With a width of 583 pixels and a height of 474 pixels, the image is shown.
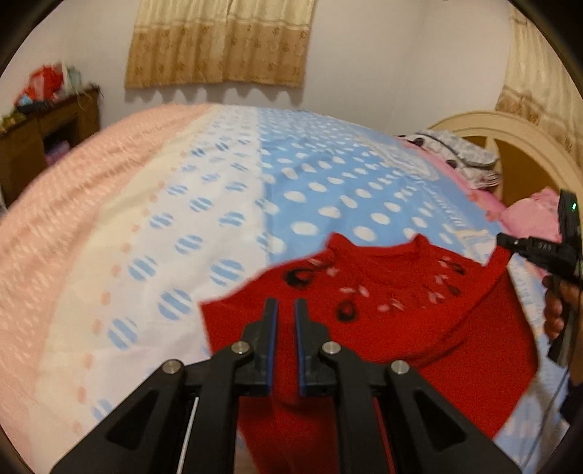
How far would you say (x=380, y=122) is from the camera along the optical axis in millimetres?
1623

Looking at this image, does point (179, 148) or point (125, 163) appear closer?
point (125, 163)

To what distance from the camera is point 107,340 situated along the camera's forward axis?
0.394 ft

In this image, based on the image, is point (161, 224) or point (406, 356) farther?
point (161, 224)

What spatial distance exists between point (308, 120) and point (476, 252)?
762 millimetres

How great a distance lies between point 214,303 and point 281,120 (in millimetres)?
729

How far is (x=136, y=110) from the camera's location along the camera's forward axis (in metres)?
1.26

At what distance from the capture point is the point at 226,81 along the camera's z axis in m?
1.29

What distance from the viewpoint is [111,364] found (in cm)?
10.8

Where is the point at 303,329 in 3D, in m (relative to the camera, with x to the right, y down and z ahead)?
(0.008, 0.035, 0.092)

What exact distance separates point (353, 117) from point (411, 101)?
54.5 centimetres

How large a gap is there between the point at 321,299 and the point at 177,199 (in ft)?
0.69

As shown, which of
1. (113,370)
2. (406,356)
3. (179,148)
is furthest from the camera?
(179,148)

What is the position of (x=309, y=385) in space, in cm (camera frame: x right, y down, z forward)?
(0.8, 4.5, 6.2)

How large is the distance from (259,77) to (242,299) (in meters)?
1.72

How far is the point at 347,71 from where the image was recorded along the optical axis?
131.4cm

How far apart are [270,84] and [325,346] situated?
1832 mm

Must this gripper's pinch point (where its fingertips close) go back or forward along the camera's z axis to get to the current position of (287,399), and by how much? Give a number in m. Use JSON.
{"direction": "back", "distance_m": 0.023}

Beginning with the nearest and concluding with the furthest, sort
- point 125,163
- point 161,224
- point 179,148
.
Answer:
point 161,224, point 125,163, point 179,148

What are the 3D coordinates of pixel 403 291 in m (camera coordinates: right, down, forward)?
(0.122, 0.044, 0.203)

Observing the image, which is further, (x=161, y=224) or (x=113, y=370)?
(x=161, y=224)

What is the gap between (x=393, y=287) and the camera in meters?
0.20

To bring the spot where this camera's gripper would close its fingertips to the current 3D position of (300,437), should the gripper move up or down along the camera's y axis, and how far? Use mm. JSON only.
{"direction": "down", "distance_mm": 73}

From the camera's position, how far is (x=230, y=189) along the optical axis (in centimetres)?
29.0

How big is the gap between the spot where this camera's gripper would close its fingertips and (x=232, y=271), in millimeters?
79

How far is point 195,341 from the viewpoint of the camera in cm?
14.1

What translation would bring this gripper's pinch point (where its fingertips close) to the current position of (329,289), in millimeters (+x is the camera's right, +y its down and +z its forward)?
(39, 1, 59)
